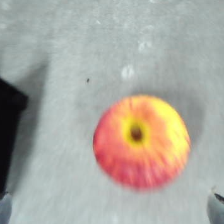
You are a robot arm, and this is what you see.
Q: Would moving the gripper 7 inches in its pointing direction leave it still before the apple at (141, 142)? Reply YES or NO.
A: NO
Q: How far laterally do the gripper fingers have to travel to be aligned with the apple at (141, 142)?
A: right 0.8 inches
